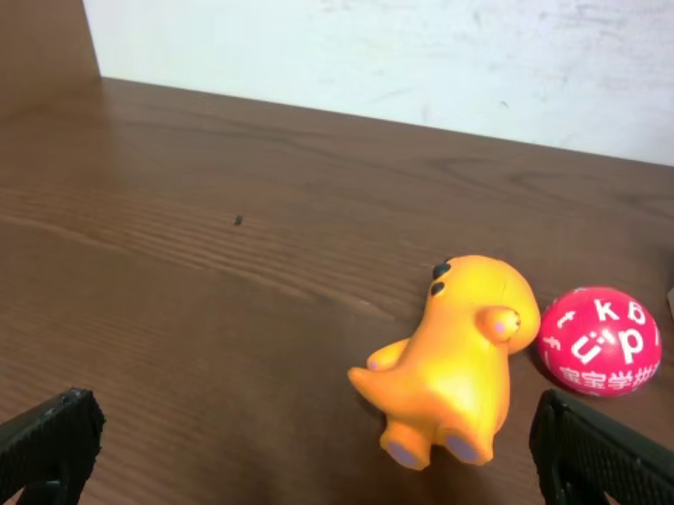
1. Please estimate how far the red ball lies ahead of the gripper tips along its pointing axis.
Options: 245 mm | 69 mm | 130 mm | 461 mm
130 mm
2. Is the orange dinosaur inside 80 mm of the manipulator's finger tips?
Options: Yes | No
No
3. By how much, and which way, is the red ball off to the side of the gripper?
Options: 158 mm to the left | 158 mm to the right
158 mm to the right
